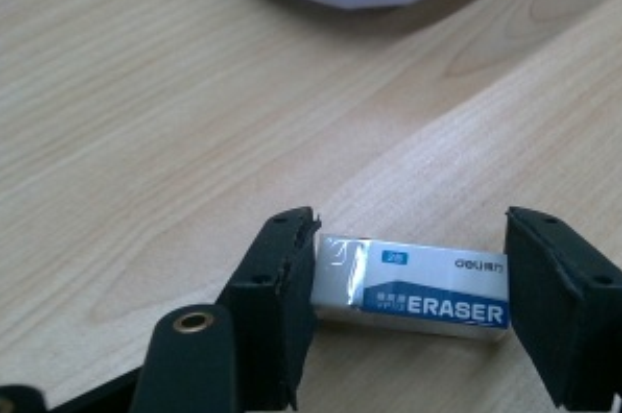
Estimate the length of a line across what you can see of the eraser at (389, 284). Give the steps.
True span ≈ 3.9 cm
Opposite edges: (314, 276), (507, 298)
Span in the image = √((507 - 314)² + (298 - 276)²) = 194 px
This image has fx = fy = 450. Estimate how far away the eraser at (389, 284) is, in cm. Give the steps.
Distance = focal length · true span / span in the image = 450 · 3.9 / 194 = 9.0 cm
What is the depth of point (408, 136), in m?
0.141
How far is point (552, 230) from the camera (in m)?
0.085
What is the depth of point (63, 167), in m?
0.136
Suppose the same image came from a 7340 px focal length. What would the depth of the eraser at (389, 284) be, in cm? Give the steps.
Distance = focal length · true span / span in the image = 7340 · 3.9 / 194 = 147.6 cm
